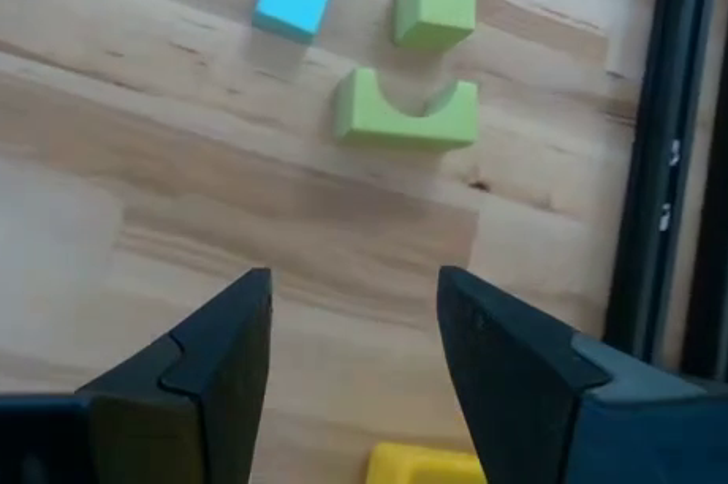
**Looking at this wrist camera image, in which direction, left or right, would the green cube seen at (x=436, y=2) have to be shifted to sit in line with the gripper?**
left

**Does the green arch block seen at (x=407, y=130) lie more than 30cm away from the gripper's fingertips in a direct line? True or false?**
False.

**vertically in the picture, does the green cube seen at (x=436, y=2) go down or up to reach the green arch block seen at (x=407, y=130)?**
down

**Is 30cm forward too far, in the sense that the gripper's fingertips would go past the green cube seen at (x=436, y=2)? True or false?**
True.

